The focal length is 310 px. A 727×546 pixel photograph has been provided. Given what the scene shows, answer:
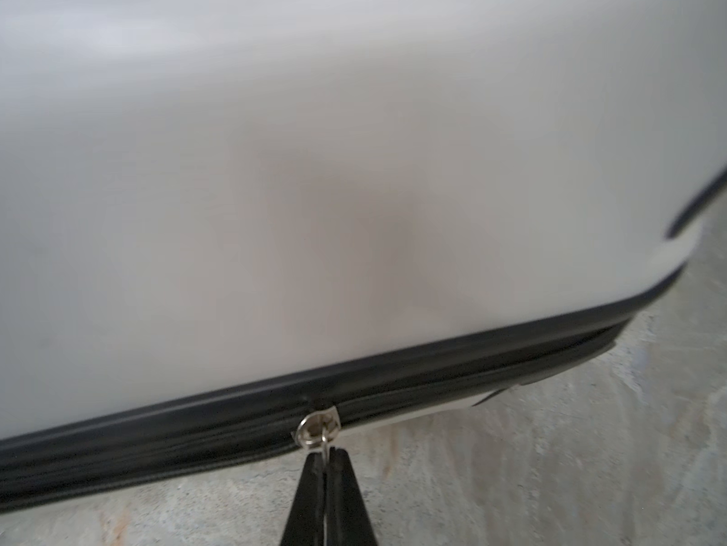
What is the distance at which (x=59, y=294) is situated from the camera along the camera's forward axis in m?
0.050

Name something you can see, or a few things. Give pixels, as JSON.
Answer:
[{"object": "zippers", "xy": [186, 430]}]

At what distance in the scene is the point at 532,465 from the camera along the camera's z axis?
20.0 centimetres

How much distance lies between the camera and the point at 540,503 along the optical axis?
7.46 inches

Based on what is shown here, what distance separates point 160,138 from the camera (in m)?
0.045

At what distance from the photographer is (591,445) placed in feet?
0.695

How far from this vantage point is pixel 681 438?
221 mm

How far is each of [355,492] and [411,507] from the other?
0.454 ft

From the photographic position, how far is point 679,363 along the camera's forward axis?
0.252 meters

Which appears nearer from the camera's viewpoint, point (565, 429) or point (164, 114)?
point (164, 114)

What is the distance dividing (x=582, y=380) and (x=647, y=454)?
49 mm

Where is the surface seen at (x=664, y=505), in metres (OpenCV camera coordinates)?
(0.177, 0.128, 0.197)

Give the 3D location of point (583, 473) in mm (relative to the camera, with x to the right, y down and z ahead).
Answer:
(134, 116, 201)

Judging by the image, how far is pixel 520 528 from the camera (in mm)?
181

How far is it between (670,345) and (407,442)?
22.0cm

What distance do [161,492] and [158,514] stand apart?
1.0cm

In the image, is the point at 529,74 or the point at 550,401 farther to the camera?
the point at 550,401

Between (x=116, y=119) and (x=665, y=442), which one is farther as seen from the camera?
(x=665, y=442)
